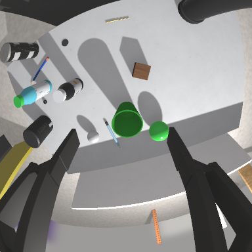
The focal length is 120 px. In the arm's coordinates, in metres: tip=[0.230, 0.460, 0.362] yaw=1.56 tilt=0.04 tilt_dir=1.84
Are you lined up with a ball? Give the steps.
Ball: at (159, 130)
Going straight down, the gripper lands at: (123, 84)
Gap right in the image ≈ 0.100 m
Gap up in the image ≈ -0.129 m
Image right, in the arm's axes = (cos(yaw), sin(yaw)) = (cos(1.56), sin(1.56)) = (0.011, 1.000)
Image up, in the arm's axes = (-sin(yaw), cos(yaw)) = (-1.000, 0.011)
Move = gap right · image right + gap up · image up = 0.100 · (0.011, 1.000) + (-0.129) · (-1.000, 0.011) = (0.130, 0.099) m
New position = tip + move = (0.230, 0.460) + (0.130, 0.099) = (0.360, 0.559) m
Distance to move = √(0.130² + 0.099²) = 0.163 m
Lined up (within 0.02 m)? 0.163 ≥ 0.02, so no
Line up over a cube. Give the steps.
Cube: at (141, 71)
Going straight down, the gripper lands at: (123, 84)
Gap right in the image ≈ 0.047 m
Gap up in the image ≈ 0.043 m
Image right, in the arm's axes = (cos(yaw), sin(yaw)) = (cos(1.56), sin(1.56)) = (0.011, 1.000)
Image up, in the arm's axes = (-sin(yaw), cos(yaw)) = (-1.000, 0.011)
Move = gap right · image right + gap up · image up = 0.047 · (0.011, 1.000) + 0.043 · (-1.000, 0.011) = (-0.042, 0.047) m
New position = tip + move = (0.230, 0.460) + (-0.042, 0.047) = (0.188, 0.507) m
Distance to move = √((-0.042)² + 0.047²) = 0.063 m
Lined up before moving (within 0.02 m)? 0.063 ≥ 0.02, so no
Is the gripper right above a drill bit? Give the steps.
Drill bit: at (116, 19)
Going straight down, the gripper lands at: (123, 84)
Gap right in the image ≈ -0.016 m
Gap up in the image ≈ 0.195 m
Image right, in the arm's axes = (cos(yaw), sin(yaw)) = (cos(1.56), sin(1.56)) = (0.011, 1.000)
Image up, in the arm's axes = (-sin(yaw), cos(yaw)) = (-1.000, 0.011)
Move = gap right · image right + gap up · image up = -0.016 · (0.011, 1.000) + 0.195 · (-1.000, 0.011) = (-0.195, -0.014) m
New position = tip + move = (0.230, 0.460) + (-0.195, -0.014) = (0.035, 0.446) m
Distance to move = √((-0.195)² + (-0.014)²) = 0.196 m
Lined up (within 0.02 m)? 0.196 ≥ 0.02, so no
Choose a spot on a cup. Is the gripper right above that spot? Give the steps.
Cup: at (127, 121)
Going straight down, the gripper lands at: (123, 84)
Gap right in the image ≈ 0.005 m
Gap up in the image ≈ -0.110 m
Image right, in the arm's axes = (cos(yaw), sin(yaw)) = (cos(1.56), sin(1.56)) = (0.011, 1.000)
Image up, in the arm's axes = (-sin(yaw), cos(yaw)) = (-1.000, 0.011)
Move = gap right · image right + gap up · image up = 0.005 · (0.011, 1.000) + (-0.110) · (-1.000, 0.011) = (0.110, 0.004) m
New position = tip + move = (0.230, 0.460) + (0.110, 0.004) = (0.340, 0.464) m
Distance to move = √(0.110² + 0.004²) = 0.110 m
Lined up (within 0.02 m)? 0.110 ≥ 0.02, so no
